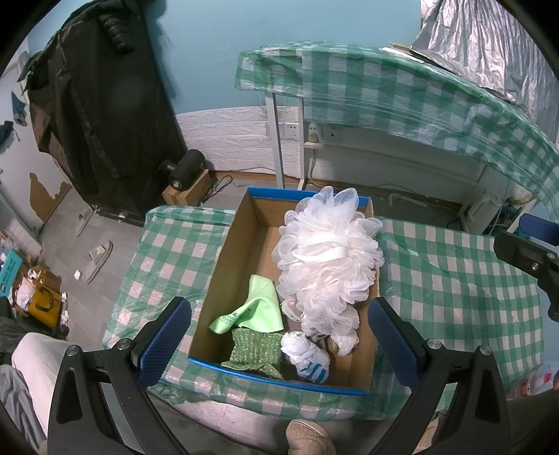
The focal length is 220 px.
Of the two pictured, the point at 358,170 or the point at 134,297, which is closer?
the point at 134,297

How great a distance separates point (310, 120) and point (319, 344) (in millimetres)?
450

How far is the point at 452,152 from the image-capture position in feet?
1.122

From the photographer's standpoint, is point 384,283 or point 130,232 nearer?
point 384,283

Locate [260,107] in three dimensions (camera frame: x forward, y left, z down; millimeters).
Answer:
(828, 82, -564)

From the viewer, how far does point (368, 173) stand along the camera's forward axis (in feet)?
3.116

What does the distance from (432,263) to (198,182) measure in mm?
1069

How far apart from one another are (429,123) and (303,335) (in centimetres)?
48.9

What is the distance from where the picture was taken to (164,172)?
96.8 cm

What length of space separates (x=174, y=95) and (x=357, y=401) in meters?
1.297

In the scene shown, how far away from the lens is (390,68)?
286 mm

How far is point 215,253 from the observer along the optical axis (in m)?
0.461

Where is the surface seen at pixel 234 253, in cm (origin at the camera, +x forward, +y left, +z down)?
(36.4, 7.6, 3.0)

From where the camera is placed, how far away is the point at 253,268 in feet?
1.373

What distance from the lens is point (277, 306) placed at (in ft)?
0.979

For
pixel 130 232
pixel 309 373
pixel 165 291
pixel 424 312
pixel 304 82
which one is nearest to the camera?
pixel 309 373

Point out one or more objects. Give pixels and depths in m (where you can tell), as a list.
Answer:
- green checked cover (454, 287): 0.344 m
- big white mesh bath puff (328, 256)
- light green cloth (259, 308): 0.304 m
- dark hanging garment (105, 105)
- green sparkly scrub cloth (257, 354): 0.276 m
- yellow bag (44, 305)

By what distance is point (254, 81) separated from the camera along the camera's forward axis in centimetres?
40.1
